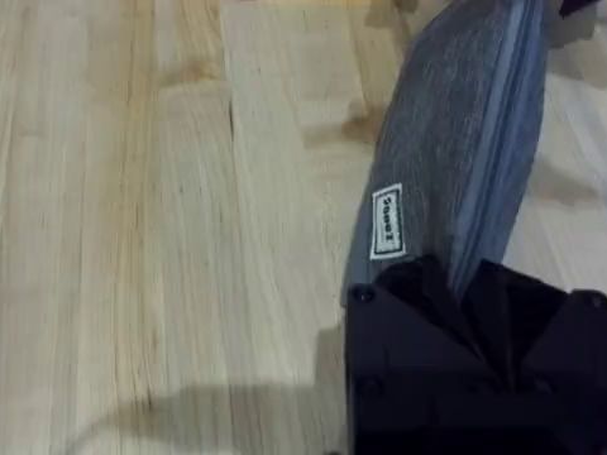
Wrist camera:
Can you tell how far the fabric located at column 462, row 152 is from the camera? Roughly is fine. 20 cm
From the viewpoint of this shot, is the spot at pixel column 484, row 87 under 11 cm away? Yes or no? no
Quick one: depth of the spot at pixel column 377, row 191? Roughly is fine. 23 cm
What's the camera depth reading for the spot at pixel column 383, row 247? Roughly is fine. 22 cm
